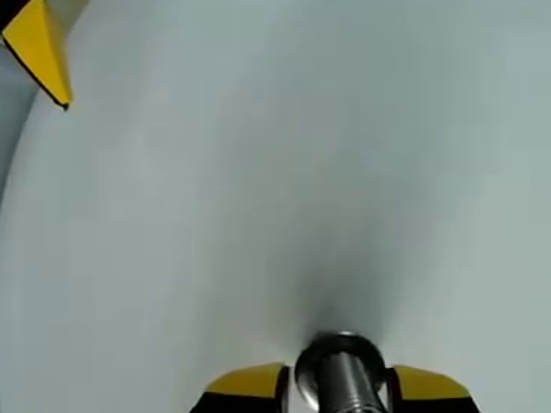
Input: closer to camera: the large bolt seen at (346, 409) or pixel (171, 249)?
Output: The large bolt seen at (346, 409) sits closer.
Input: closer to camera: pixel (325, 332) or pixel (120, 38)?
Output: Pixel (325, 332) sits closer.
Input: How far does pixel (150, 279) lie from the point of view of this shot?
Output: Roughly 146 millimeters.
